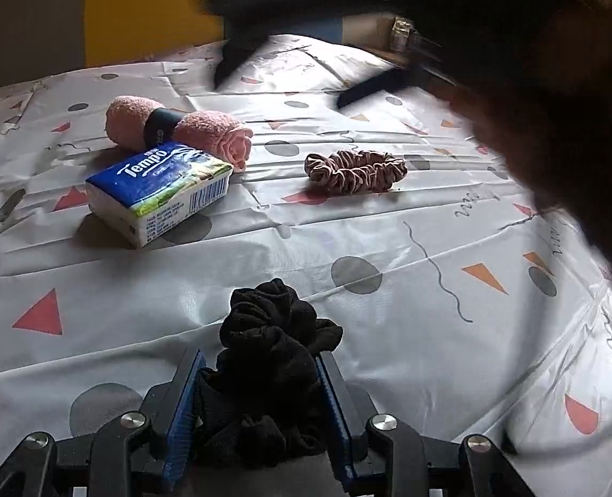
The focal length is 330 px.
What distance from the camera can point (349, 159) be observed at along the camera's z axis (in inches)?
10.12

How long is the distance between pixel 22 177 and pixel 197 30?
2.443ft

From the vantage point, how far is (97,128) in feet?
0.895

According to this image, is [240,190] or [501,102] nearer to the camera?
[501,102]

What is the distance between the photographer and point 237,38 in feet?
0.377

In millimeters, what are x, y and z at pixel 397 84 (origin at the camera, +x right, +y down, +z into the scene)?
(57, -98, 175)

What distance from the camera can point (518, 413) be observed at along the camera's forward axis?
0.121 meters

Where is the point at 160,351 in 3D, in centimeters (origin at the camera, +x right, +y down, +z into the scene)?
(-5.6, 4.0, 11.6)

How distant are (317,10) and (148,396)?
0.138m

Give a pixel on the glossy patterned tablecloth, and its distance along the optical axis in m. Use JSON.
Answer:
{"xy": [372, 326], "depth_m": 0.149}

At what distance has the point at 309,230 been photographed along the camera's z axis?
196mm

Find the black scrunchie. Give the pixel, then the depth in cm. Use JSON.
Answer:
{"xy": [273, 369], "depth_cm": 9.6}

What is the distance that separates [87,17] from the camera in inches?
22.07

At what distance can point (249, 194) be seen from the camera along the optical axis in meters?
0.214

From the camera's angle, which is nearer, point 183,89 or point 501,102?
point 501,102

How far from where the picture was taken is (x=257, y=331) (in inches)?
3.98

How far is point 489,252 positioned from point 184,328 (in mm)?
217

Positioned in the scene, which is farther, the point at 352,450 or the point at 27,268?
the point at 27,268

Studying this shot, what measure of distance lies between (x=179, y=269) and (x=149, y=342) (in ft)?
0.143
